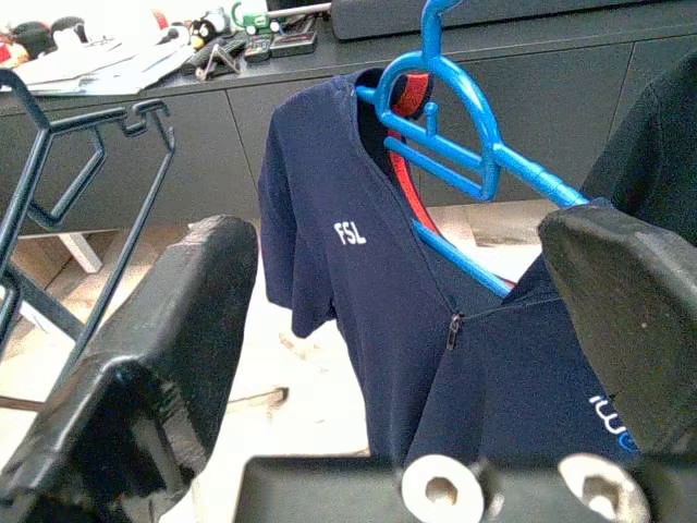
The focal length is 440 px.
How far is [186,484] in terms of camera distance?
7.0 centimetres

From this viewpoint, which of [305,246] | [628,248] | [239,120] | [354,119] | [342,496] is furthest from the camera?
[239,120]

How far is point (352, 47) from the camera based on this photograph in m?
0.907

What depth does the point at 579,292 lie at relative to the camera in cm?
8.8

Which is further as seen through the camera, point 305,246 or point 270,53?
point 270,53

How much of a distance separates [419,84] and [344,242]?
0.136 metres

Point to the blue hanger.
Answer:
(467, 132)

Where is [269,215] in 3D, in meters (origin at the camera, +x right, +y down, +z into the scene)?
(-0.088, -0.045, 0.477)

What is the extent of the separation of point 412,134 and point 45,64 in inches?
47.35

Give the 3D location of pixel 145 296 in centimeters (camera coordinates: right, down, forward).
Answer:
(-3.0, 0.6, 6.4)

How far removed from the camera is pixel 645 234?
0.072m

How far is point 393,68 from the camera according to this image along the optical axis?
24.1 centimetres

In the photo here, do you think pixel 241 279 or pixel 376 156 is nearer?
pixel 241 279

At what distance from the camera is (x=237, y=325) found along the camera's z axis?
8.2cm

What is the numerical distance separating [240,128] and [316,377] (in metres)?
0.597

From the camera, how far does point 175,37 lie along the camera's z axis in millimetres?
1077

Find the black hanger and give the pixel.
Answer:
[98, 185]

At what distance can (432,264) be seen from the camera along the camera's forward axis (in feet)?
0.934

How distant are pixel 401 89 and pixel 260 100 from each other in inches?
27.08
